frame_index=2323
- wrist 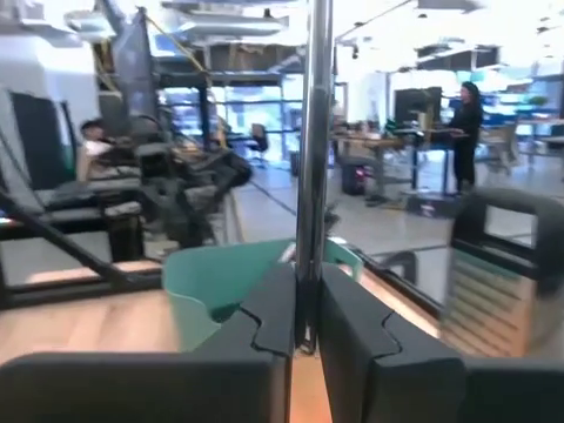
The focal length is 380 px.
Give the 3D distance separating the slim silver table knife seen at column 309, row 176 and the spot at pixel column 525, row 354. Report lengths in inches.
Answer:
15.3 inches or so.
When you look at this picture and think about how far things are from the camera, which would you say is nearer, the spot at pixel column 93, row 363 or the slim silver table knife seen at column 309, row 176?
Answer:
Should be the spot at pixel column 93, row 363.
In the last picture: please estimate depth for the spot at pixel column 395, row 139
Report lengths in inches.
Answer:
It's about 186.1 inches away.
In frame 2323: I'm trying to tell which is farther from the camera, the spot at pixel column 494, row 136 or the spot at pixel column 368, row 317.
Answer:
The spot at pixel column 494, row 136 lies farther out.
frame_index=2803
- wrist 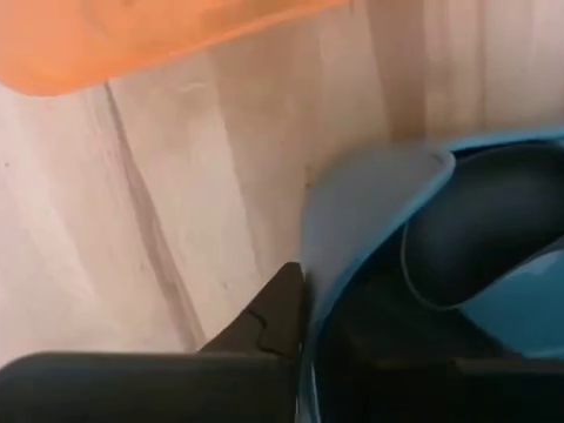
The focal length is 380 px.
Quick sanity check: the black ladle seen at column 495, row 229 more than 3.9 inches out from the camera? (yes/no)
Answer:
yes
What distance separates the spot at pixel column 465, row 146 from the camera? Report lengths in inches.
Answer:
The depth is 6.9 inches.
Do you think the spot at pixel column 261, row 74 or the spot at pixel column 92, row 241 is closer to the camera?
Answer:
The nearer one is the spot at pixel column 261, row 74.
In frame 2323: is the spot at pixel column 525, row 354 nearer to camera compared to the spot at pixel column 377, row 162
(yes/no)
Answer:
yes
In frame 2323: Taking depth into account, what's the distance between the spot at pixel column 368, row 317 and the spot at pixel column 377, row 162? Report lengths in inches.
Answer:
I'd say 199.0 inches.
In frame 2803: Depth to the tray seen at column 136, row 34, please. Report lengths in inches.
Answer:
6.3 inches from the camera.
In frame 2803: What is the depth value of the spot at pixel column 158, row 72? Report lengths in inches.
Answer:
The depth is 6.6 inches.
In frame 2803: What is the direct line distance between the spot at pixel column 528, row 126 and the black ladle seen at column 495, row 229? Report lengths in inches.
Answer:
2.4 inches or so.
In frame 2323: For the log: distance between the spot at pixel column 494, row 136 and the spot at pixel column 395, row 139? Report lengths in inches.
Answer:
That's roughly 50.8 inches.
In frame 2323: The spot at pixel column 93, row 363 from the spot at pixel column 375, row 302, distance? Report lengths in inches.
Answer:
It's about 2.3 inches.
